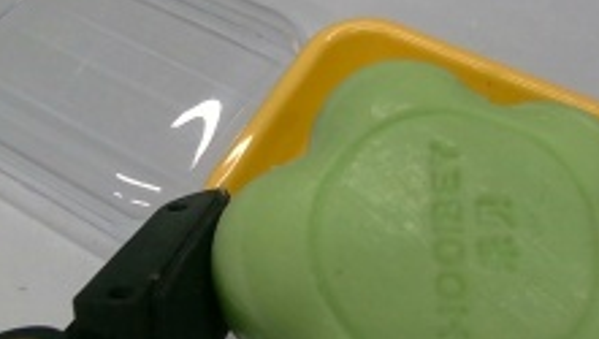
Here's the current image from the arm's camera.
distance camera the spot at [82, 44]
It's about 10 in away.
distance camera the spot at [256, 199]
It's about 3 in away.
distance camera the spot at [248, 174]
It's about 7 in away.
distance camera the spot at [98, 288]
It's about 3 in away.
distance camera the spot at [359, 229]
It's about 3 in away.
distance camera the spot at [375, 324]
It's about 3 in away.
